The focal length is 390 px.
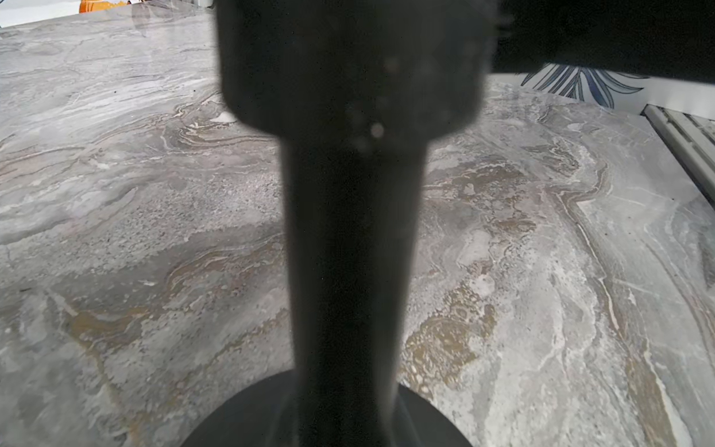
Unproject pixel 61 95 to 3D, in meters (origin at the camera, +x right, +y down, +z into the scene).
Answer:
(-0.237, -0.097, 0.296)

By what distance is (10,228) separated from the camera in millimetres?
188

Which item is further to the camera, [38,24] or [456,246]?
[38,24]

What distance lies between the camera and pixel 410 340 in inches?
7.09

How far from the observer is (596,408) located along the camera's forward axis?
171mm

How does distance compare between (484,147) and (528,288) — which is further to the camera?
(484,147)

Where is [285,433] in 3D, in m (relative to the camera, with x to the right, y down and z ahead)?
(-0.014, 0.039, 0.079)

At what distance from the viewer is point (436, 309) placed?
197 millimetres

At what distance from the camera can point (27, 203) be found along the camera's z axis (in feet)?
0.667

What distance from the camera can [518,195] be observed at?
294 mm

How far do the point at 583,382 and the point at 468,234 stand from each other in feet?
0.313

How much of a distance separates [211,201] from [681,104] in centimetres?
59.0

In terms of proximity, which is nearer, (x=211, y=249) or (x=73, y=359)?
(x=73, y=359)

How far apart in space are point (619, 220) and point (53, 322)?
13.59 inches

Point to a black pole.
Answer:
(347,259)

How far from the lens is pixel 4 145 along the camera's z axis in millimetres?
236

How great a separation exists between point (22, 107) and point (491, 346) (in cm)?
35.0

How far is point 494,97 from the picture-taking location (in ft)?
1.479
